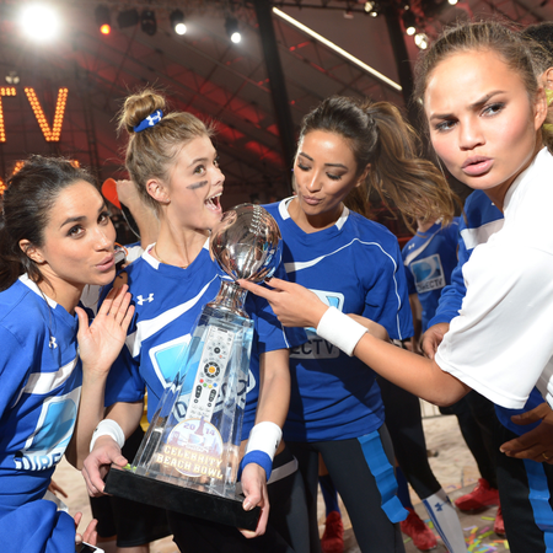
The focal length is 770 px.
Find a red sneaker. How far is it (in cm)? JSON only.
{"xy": [478, 498], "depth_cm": 305.2}
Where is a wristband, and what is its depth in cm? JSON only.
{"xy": [262, 446], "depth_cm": 159.9}
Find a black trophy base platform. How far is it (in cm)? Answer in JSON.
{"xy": [180, 499], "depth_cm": 144.6}
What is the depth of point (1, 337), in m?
1.640
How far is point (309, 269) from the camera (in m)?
2.204
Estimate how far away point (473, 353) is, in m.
1.492
